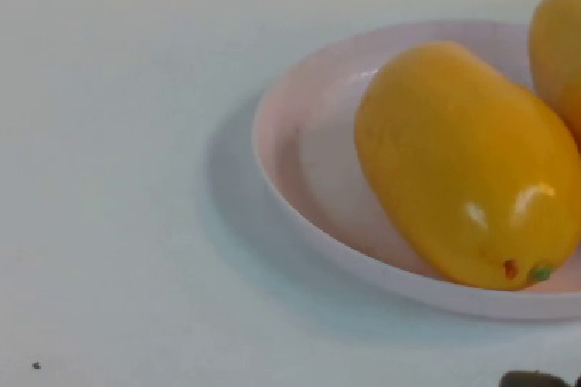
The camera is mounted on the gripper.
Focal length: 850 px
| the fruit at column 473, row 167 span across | 6 centimeters |
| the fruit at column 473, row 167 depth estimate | 27 centimeters |
